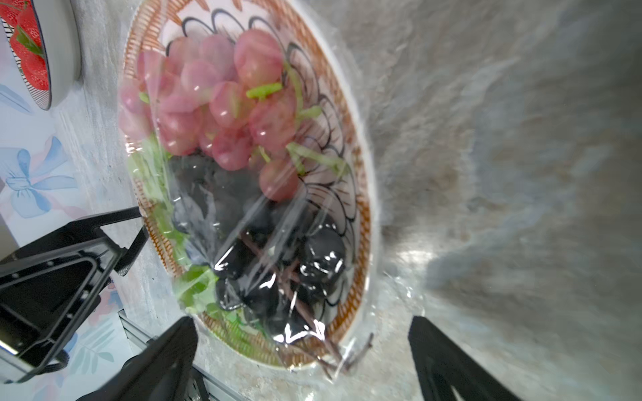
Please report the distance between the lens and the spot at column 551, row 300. About 3.4 inches.
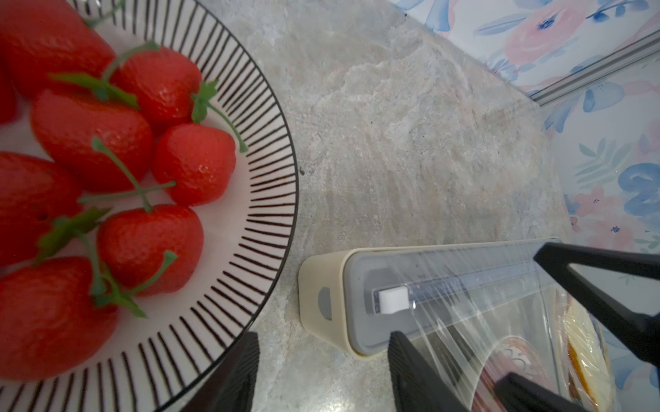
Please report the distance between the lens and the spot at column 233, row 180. About 5.7 inches.
